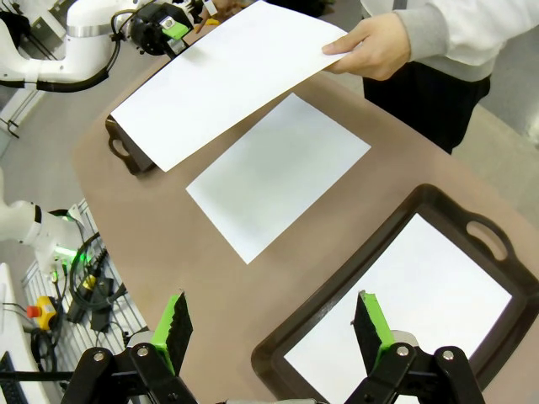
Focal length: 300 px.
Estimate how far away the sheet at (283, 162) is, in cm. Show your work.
True size ≈ 29.4 cm
Edge pixels: (216, 226), (331, 119)
Apparent size = √((331 - 216)² + (226 - 119)²) = 157 px
Depth = focal length × true size / apparent size = 300 × 29.4 / 157 = 56.2 cm
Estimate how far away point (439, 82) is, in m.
0.528
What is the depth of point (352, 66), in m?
0.335
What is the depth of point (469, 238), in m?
0.399
